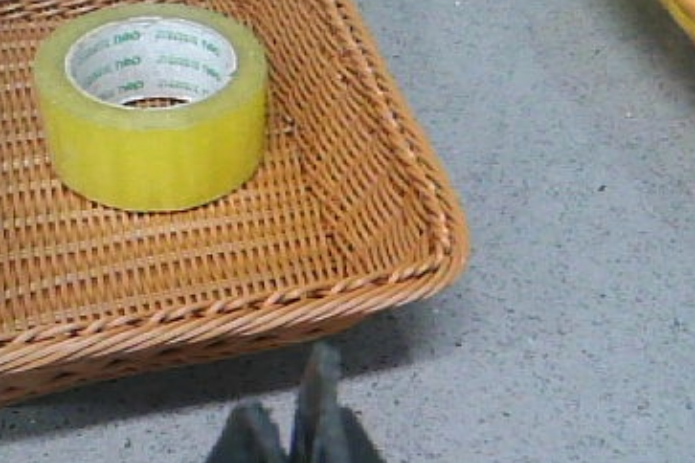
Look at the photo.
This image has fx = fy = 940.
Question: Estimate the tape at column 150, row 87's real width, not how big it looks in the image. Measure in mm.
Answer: 103

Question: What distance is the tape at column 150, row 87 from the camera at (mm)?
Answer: 497

